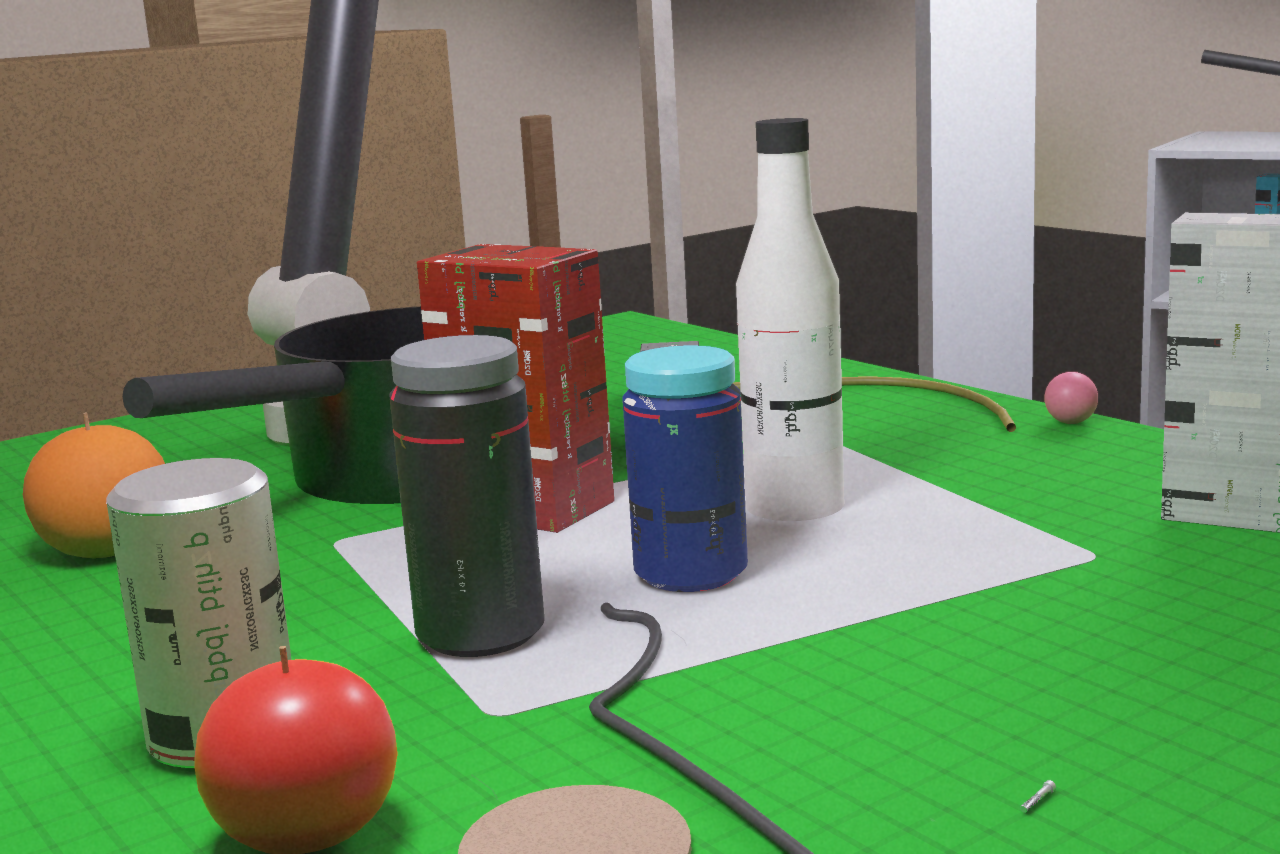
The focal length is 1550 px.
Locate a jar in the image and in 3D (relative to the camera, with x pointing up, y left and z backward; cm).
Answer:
[685, 468], at (-2.1, -2.3, -79.5)

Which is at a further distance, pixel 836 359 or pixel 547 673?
pixel 836 359

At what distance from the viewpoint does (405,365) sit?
721mm

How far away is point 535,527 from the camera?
0.761 m

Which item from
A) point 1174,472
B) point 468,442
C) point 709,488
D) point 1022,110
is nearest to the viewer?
point 468,442

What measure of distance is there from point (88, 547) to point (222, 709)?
0.368 m

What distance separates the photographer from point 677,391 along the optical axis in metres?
0.786

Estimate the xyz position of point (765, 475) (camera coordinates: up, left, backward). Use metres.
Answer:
(-0.029, -0.074, -0.916)

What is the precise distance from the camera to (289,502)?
1.010 m

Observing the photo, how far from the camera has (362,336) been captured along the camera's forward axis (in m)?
1.120

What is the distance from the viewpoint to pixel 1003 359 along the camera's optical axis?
8.207 feet

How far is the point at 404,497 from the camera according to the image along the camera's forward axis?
0.744m

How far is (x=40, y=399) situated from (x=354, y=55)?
1443mm

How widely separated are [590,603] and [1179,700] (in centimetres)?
29.7

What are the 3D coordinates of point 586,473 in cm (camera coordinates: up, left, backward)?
(-2.8, 3.2, -94.0)

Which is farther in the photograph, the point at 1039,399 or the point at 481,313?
the point at 1039,399

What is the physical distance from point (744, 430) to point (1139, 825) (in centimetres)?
39.8

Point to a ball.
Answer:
(1071, 398)

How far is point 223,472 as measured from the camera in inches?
25.97
